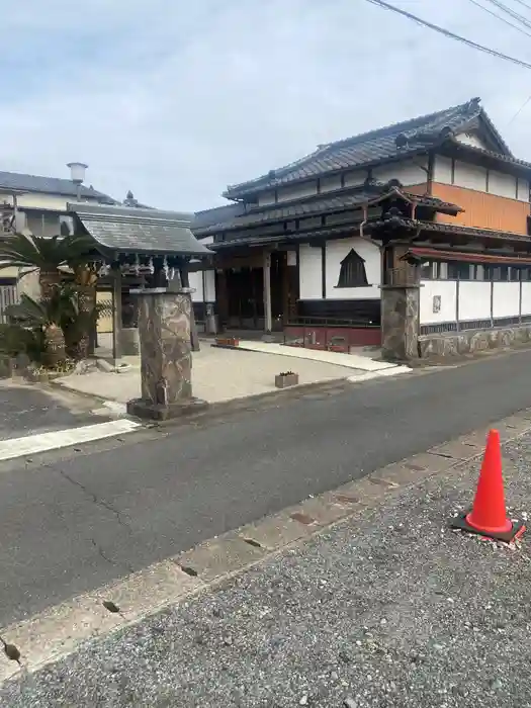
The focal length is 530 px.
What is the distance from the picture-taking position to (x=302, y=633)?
110 inches

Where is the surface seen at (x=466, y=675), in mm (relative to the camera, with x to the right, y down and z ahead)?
(938, 1497, 2479)

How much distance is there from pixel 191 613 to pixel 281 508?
5.52ft

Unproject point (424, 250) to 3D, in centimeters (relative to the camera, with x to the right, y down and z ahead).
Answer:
(429, -280, 1436)

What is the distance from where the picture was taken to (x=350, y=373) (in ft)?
39.4

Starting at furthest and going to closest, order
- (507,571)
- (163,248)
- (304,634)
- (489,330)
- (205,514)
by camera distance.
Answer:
(489,330) > (163,248) > (205,514) > (507,571) > (304,634)

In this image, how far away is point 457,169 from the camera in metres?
17.9

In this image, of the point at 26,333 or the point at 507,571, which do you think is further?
the point at 26,333

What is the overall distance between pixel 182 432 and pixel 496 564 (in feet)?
14.8

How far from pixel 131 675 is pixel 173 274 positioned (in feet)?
45.2

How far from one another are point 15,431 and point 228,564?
4.97 meters

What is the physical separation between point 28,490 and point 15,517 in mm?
692

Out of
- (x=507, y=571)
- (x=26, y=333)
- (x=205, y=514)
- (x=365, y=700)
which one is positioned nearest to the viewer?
(x=365, y=700)

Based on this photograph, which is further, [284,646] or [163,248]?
[163,248]

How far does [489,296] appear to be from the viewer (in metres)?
17.8

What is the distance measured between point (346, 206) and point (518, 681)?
1468 cm

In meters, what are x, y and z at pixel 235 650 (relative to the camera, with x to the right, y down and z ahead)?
(-0.15, 1.49, 2.67)

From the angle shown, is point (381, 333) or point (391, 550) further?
point (381, 333)

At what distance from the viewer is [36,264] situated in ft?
38.9

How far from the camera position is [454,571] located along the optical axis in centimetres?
344

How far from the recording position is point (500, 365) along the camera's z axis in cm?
1355

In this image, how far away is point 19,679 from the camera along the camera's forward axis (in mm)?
2504

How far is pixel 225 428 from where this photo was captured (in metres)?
7.39
